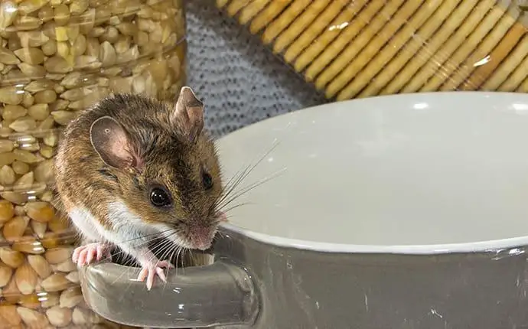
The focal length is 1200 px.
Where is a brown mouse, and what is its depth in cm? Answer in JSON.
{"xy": [139, 178], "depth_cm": 33.9}
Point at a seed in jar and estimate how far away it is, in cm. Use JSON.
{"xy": [25, 278], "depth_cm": 39.5}
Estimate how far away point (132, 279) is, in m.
0.32
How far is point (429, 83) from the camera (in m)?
0.46
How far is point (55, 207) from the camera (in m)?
0.39
